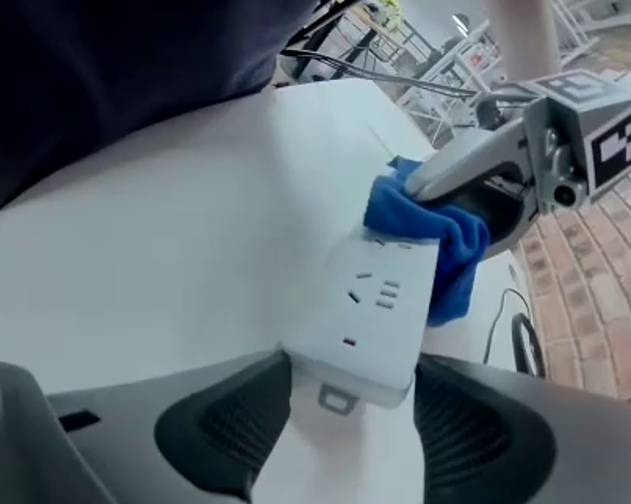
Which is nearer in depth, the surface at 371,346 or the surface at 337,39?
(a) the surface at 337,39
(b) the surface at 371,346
b
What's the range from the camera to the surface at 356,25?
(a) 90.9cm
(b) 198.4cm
b
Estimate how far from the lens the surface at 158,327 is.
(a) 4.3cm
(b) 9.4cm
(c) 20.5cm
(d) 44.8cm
b
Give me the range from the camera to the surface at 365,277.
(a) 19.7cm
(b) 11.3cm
b
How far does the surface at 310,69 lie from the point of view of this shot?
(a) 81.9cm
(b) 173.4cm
b
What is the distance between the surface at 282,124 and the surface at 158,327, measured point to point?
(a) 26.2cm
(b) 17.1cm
b
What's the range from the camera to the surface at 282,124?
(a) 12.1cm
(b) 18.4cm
b
